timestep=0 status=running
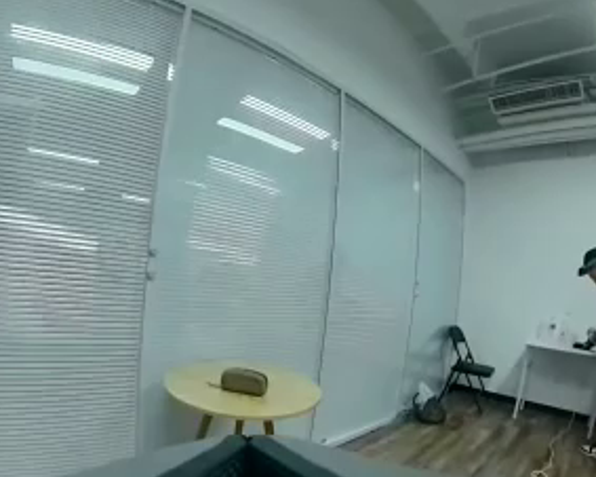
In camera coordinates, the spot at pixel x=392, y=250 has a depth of 2.43 m.
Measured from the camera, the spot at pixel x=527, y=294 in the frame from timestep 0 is 3.05 m away.
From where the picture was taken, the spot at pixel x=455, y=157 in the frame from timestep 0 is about 3.37 m away.
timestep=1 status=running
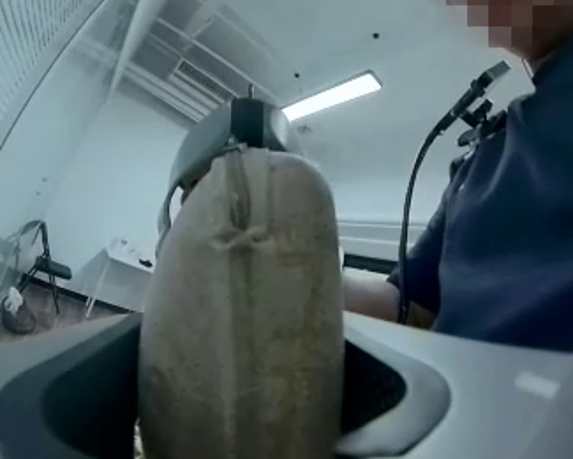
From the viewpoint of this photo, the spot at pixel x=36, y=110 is 0.63 m away.
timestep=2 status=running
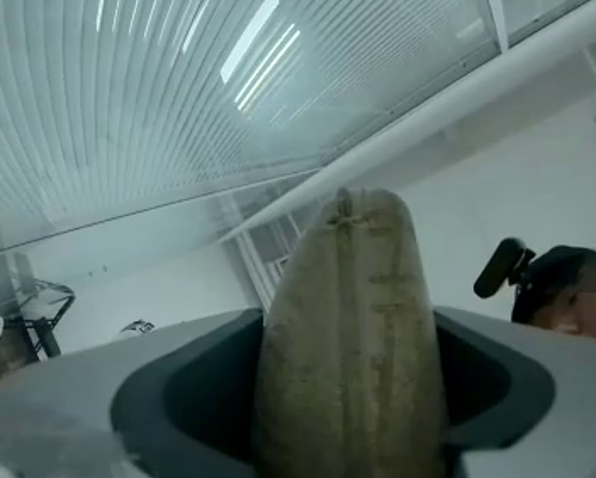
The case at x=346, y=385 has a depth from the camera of 0.08 m.
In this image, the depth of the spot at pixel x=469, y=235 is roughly 1.93 m.
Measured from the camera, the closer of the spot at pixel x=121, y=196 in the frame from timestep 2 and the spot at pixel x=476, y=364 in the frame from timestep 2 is the spot at pixel x=476, y=364 in the frame from timestep 2.
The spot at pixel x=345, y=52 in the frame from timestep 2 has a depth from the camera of 0.43 m.
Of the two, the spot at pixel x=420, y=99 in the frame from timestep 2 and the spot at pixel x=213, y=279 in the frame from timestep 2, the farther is the spot at pixel x=213, y=279 in the frame from timestep 2.
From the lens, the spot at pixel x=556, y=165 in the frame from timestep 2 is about 1.24 m away.
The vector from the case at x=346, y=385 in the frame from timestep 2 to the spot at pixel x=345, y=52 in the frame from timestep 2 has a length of 0.56 m.
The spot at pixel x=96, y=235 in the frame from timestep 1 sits 2.60 m from the camera.
